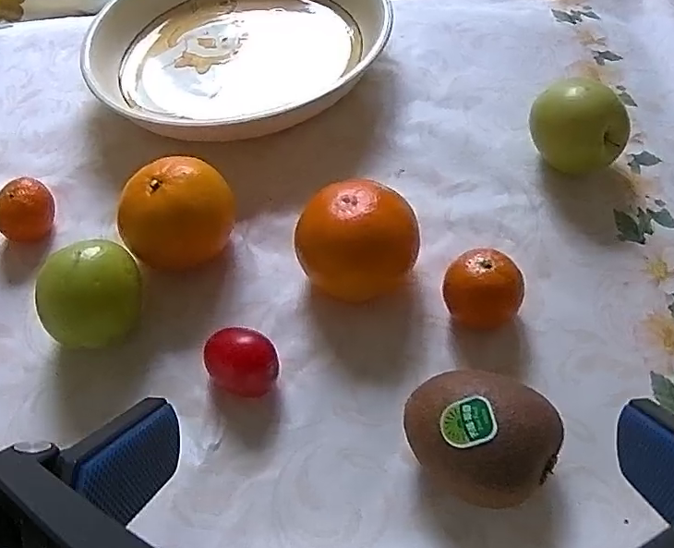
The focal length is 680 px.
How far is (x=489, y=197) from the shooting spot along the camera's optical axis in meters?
0.36

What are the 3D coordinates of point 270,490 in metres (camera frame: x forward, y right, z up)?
(0.273, -0.028, -0.089)

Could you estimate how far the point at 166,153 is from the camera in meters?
0.39

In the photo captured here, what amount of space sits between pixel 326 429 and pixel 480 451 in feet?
0.24

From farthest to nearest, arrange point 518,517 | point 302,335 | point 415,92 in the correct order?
point 415,92 → point 302,335 → point 518,517

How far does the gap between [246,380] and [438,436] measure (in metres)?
0.08

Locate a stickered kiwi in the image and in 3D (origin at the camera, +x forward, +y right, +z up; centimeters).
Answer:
[483,437], at (24.1, 5.2, -6.0)

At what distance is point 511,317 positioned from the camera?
0.31 metres

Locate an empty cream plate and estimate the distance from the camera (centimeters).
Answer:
(238, 54), 42.9 centimeters

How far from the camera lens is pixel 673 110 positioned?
38.7 centimetres

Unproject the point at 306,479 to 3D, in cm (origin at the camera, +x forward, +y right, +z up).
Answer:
(27.6, -1.3, -8.4)

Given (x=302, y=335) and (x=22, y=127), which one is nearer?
(x=302, y=335)

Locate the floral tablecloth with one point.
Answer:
(476,44)

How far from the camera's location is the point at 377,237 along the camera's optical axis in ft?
0.97

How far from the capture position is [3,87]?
439 millimetres

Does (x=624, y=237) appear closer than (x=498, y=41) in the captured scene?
Yes

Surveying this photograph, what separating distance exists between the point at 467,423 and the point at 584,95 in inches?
7.43

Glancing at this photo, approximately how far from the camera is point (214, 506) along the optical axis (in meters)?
0.27

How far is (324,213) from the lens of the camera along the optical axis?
0.30 metres

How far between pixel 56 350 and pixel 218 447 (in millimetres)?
98
